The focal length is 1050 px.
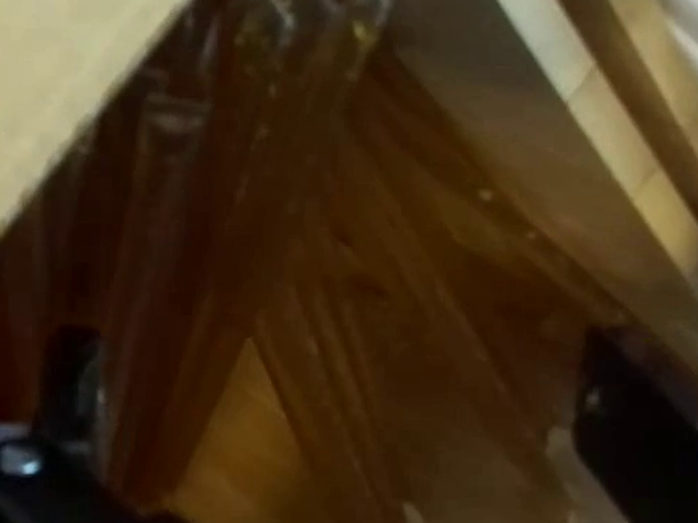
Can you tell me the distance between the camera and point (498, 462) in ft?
0.762

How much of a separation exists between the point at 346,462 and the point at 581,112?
0.275ft

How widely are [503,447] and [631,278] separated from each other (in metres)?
0.047

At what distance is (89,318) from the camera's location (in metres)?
0.161

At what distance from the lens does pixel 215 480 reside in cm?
25.2

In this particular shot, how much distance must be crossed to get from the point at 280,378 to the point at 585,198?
0.203 feet

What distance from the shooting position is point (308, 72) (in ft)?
0.433

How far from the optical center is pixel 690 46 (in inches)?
6.75

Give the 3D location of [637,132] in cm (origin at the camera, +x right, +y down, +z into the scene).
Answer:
(4.4, -2.0, 17.5)

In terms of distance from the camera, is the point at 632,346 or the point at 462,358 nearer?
the point at 632,346

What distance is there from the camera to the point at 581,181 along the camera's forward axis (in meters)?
0.182

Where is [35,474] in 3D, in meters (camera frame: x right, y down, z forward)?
(-0.034, 0.024, 0.112)

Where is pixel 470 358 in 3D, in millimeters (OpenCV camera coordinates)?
(23, 19, 211)

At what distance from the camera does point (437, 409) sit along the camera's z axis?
0.738 feet

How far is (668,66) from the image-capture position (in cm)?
17.2

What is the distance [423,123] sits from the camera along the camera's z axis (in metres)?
0.190

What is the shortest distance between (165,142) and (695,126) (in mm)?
89

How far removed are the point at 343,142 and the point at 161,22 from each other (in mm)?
65

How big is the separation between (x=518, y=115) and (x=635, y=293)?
5.2 centimetres
